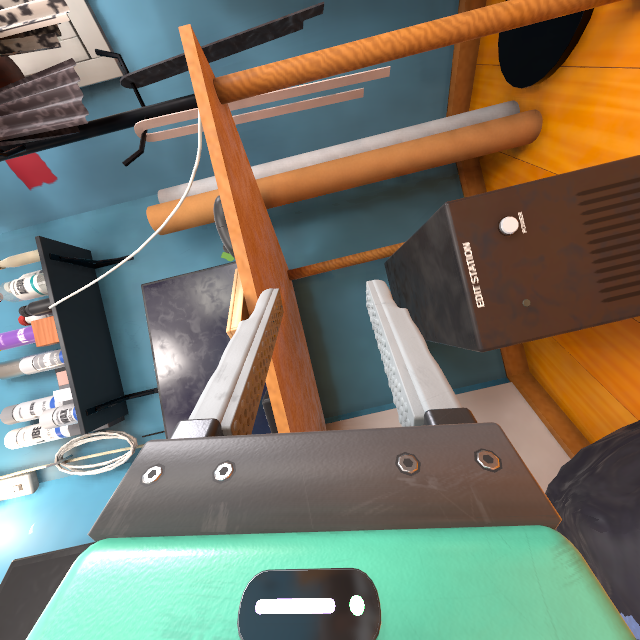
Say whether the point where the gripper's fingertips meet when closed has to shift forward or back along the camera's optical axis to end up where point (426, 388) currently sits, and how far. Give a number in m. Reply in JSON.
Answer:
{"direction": "back", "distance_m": 0.085}

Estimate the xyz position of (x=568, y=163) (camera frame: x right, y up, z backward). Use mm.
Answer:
(550, 347, -607)

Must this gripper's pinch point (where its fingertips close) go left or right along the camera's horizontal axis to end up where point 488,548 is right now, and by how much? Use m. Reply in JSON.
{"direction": "right", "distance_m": 0.023}

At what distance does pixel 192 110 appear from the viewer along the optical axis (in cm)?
55.3

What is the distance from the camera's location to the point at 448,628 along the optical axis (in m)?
0.034

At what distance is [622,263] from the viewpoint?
13.50 inches

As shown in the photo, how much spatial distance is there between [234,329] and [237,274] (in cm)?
11.7

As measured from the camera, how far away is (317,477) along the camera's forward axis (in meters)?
0.053

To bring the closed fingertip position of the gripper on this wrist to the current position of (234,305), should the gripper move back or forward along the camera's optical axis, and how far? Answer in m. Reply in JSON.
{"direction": "forward", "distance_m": 0.183}

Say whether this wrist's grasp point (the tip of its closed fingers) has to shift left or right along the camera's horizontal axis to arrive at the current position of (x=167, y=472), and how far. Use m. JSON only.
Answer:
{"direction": "left", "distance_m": 0.034}

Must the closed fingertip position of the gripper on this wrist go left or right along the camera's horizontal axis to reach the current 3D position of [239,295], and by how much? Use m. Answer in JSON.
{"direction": "left", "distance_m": 0.109}

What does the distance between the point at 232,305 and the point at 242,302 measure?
13 millimetres

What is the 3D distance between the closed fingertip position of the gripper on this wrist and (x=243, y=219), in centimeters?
28.6

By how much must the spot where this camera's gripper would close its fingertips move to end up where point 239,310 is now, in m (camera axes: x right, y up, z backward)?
(-0.102, -0.002, -0.174)

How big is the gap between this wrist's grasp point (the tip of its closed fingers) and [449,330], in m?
0.324

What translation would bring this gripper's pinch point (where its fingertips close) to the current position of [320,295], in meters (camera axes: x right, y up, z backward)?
(-0.001, 0.068, -0.749)

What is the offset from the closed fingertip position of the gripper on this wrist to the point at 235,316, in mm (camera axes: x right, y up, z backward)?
(-105, -10, -167)

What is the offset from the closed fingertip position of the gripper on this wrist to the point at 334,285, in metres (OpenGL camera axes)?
(0.046, 0.101, -0.748)

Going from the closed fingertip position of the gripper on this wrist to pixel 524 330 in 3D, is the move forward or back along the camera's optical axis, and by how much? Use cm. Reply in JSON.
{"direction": "forward", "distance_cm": 17.9}
